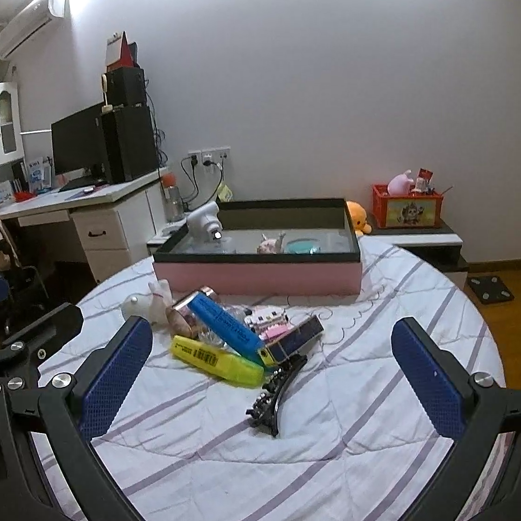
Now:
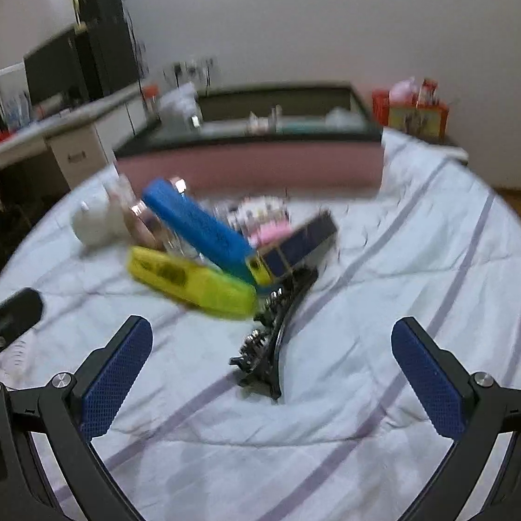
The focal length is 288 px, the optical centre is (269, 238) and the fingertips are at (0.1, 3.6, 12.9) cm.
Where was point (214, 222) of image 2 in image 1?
[235, 322]
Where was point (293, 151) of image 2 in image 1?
[293, 269]
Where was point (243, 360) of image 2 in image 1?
[255, 411]
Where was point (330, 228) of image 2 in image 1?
[318, 328]
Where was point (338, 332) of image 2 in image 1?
[318, 396]
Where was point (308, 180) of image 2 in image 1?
[304, 290]
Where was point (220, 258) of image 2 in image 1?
[239, 347]
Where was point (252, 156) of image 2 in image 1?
[262, 271]
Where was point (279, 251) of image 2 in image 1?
[279, 344]
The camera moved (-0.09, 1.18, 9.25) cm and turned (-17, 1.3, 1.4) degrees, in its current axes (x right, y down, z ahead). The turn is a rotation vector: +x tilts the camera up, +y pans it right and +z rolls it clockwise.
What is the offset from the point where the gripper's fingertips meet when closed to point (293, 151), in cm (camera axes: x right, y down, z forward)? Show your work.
Same point in image 1: (293, 269)
Lens distortion: too large to triangulate
Depth by eye ≈ 24.7 cm
Right of the camera ≈ 2.1 cm
Down from the camera ≈ -7.7 cm
From the fingertips = (right, down, depth) - fingertips = (2.1, -7.7, 24.7) - (0.1, 3.6, 12.9) = (2.0, -11.3, 11.8) cm
Would the fingertips close on that exact spot? no
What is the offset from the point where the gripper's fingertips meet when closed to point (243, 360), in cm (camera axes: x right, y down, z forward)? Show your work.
Same point in image 1: (255, 411)
Lens distortion: too large to triangulate
Depth by eye ≈ 13.4 cm
Right of the camera ≈ -1.3 cm
Down from the camera ≈ 6.1 cm
From the fingertips = (right, down, depth) - fingertips = (-1.3, 6.1, 13.4) - (0.1, 3.6, 12.9) = (-1.4, 2.5, 0.5) cm
Would the fingertips close on that exact spot? no
